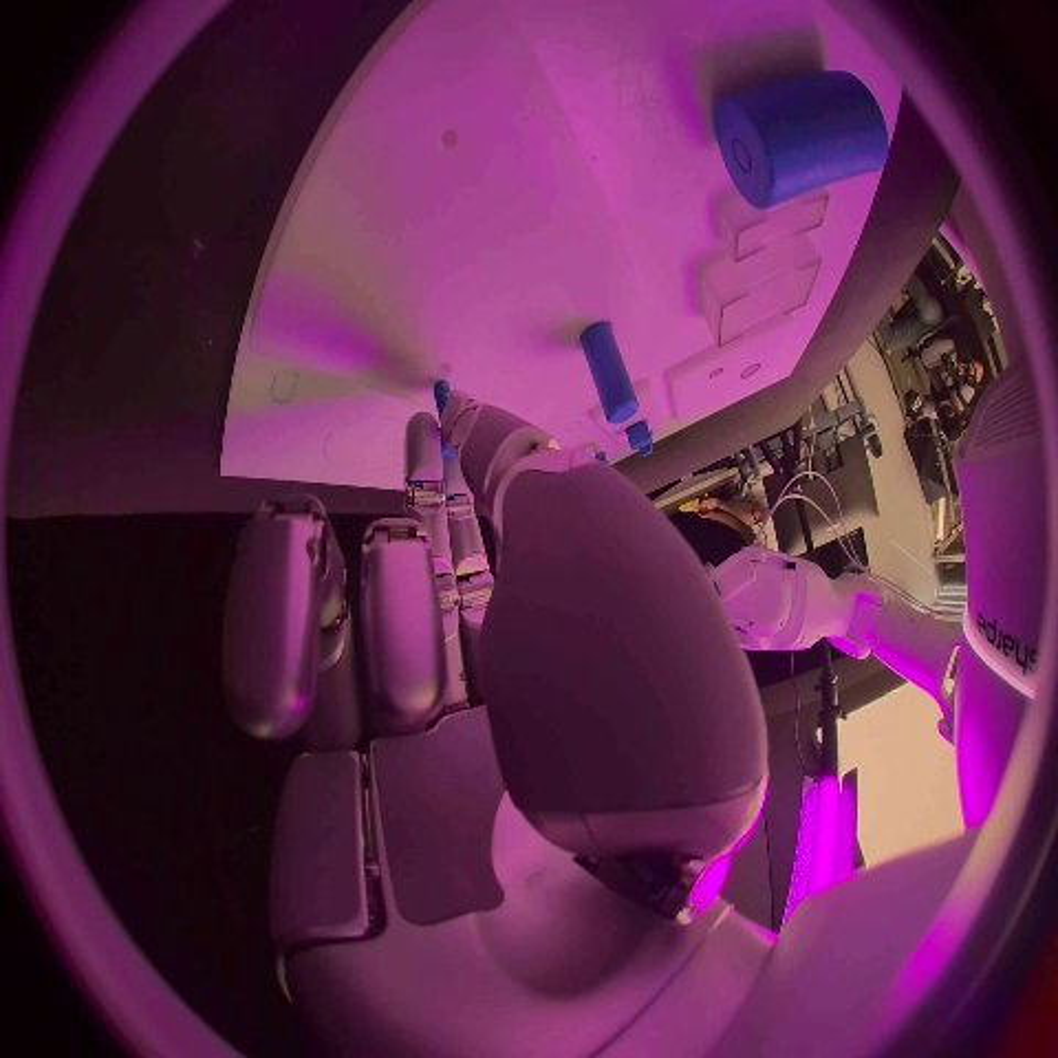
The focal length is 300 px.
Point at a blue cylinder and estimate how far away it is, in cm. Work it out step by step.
Location: (618, 402)
Edge pixels: (593, 325), (625, 420)
Span in pixels = √((625 − 593)² + (420 − 325)²) = 100 px
True span ≈ 4.0 cm
Distance = focal length × true span ÷ span in pixels = 300 × 4.0 ÷ 100 = 12.0 cm
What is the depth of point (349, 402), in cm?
13.6
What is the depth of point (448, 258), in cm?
8.8
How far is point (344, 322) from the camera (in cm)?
9.4
